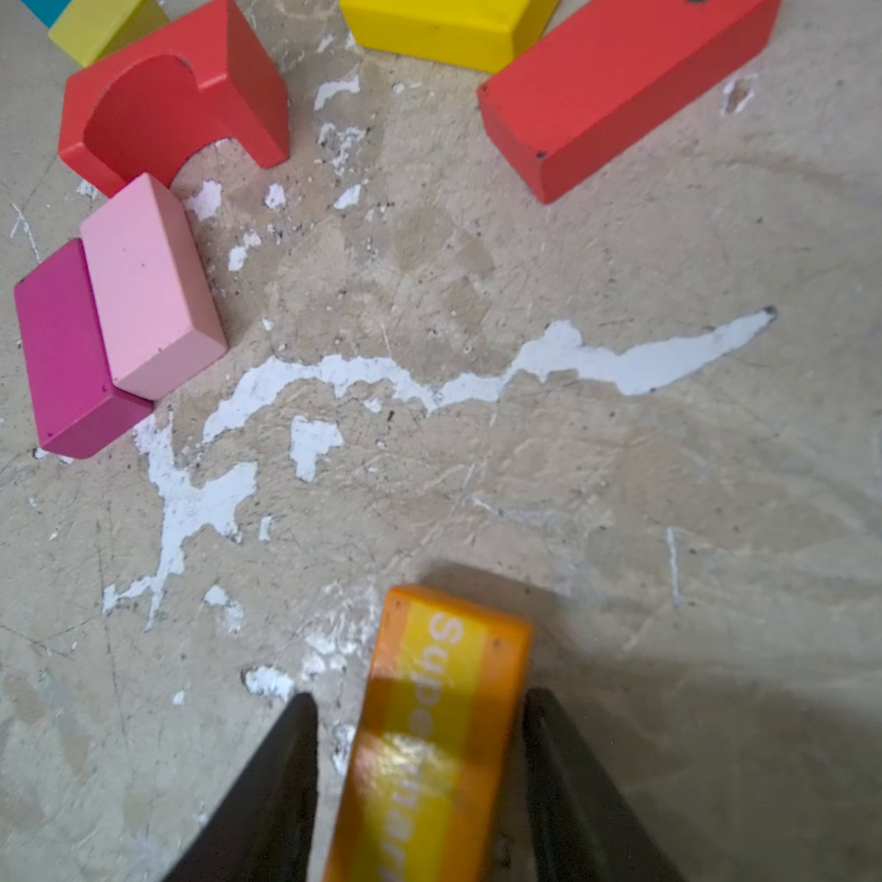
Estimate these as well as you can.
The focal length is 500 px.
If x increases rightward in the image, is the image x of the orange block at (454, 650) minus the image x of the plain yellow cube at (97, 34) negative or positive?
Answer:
positive
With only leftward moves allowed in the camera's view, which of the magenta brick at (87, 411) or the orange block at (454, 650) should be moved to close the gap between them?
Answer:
the orange block
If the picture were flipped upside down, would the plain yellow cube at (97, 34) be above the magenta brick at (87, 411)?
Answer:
no
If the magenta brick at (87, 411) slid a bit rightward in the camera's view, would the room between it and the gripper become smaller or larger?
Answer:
smaller
